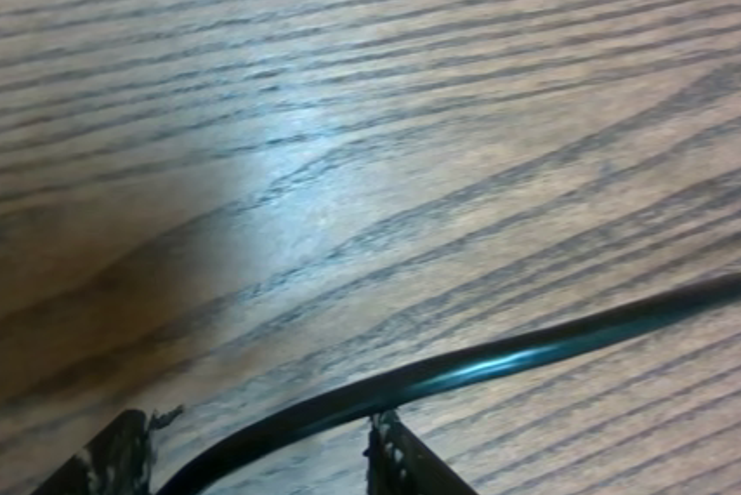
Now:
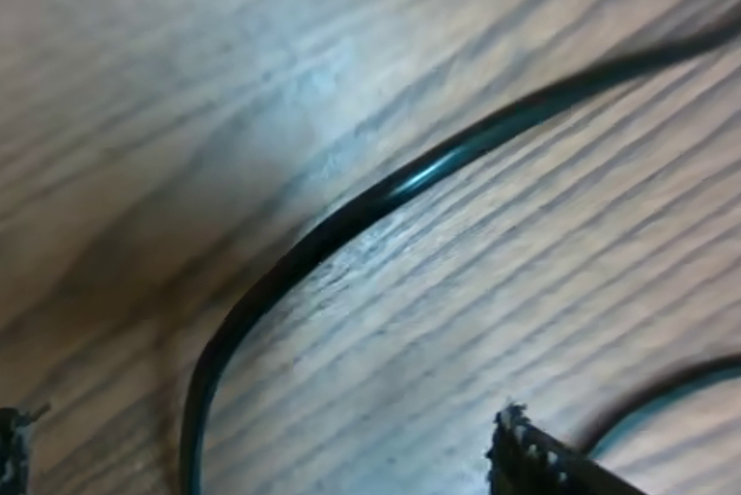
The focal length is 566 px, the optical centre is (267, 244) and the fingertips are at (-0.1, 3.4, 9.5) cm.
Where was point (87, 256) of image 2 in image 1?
[134, 256]
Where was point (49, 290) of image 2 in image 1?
[86, 281]
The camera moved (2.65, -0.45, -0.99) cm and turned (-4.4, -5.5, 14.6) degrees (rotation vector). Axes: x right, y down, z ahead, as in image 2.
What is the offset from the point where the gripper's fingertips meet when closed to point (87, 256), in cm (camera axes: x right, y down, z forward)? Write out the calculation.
Match in image 1: (134, 256)
Lens distortion: small
Without the rotation = (134, 256) rotated by (4.4, 5.5, -14.6) degrees = (191, 239)
Shift in x = 191 − 87 = 104 px
Pixels from centre = 191 − 267 = -76 px
Depth = (focal length × move right − pixels from centre × move ahead) ÷ shift = (566 × 2.65 − (-76) × (-0.99)) ÷ 104 = (1499.9 − 75.24) ÷ 104 = 1424.66 ÷ 104 = 13.7 cm
Right of the camera = (x − centre x) × depth ÷ focal length = (87 − 267) × 13.7 ÷ 566 = -4.4 cm
Down from the camera = (y − centre y) × depth ÷ focal length = (256 − 244) × 13.7 ÷ 566 = 0.3 cm
Offset = (right, down, depth) − fingertips = (-4.4, 0.3, 13.7) − (-0.1, 3.4, 9.5) = (-4.3, -3.1, 4.2) cm
Would closing now pinch that exact spot? no
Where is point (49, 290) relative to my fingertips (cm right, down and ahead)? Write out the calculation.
Match in image 1: (86, 281)
Lens distortion: small
Without the rotation = (86, 281) rotated by (4.4, 5.5, -14.6) degrees = (154, 274)
Shift in x = 154 − 49 = 105 px
Pixels from centre = 154 − 267 = -113 px
Depth = (focal length × move right − pixels from centre × move ahead) ÷ shift = (566 × 2.65 − (-113) × (-0.99)) ÷ 105 = (1499.9 − 111.87) ÷ 105 = 1388.03 ÷ 105 = 13.2 cm
Right of the camera = (x − centre x) × depth ÷ focal length = (49 − 267) × 13.2 ÷ 566 = -5.1 cm
Down from the camera = (y − centre y) × depth ÷ focal length = (290 − 244) × 13.2 ÷ 566 = 1.1 cm
Offset = (right, down, depth) − fingertips = (-5.1, 1.1, 13.2) − (-0.1, 3.4, 9.5) = (-5.0, -2.3, 3.7) cm
Would closing now pinch that exact spot? no
